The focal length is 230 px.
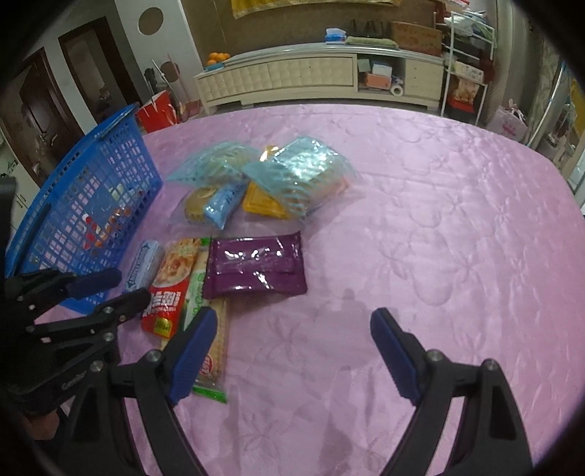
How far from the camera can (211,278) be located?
0.161 m

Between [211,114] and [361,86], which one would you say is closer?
[361,86]

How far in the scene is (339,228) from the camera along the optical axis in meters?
0.189

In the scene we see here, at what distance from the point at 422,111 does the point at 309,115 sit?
133.4 centimetres

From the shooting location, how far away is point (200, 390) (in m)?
0.128

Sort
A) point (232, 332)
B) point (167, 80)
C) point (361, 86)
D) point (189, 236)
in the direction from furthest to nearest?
1. point (167, 80)
2. point (361, 86)
3. point (189, 236)
4. point (232, 332)

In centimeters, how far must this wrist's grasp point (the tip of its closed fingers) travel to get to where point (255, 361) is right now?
5.1

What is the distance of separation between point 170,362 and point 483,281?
0.718ft

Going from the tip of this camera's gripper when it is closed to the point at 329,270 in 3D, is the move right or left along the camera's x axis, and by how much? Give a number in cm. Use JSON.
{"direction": "right", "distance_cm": 2.6}

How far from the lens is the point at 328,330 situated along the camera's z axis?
14.6 centimetres

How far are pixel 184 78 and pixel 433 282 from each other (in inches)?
89.51

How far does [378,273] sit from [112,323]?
0.631 ft

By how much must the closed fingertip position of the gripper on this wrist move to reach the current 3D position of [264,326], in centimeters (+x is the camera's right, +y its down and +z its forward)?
(-2.2, 1.9, 2.5)

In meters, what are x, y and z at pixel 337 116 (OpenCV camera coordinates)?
(0.068, -0.204, 0.299)

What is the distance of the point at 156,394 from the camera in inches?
1.91

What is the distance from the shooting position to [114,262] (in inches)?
8.02

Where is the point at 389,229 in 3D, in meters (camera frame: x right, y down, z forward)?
(0.083, -0.017, 0.181)

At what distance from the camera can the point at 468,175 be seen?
20.1 cm

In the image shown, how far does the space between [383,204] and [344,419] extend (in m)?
0.181

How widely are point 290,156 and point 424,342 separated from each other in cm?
18.4

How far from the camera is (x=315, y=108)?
32.5cm

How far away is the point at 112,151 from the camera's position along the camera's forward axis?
0.168 metres

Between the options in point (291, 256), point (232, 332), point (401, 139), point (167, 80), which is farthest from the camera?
point (167, 80)

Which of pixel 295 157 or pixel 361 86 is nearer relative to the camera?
pixel 295 157

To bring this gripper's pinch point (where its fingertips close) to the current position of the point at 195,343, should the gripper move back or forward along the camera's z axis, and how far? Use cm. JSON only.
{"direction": "back", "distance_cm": 4.5}

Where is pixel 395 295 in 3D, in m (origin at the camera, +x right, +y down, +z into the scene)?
(0.074, 0.034, 0.150)

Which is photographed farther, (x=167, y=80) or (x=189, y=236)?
(x=167, y=80)
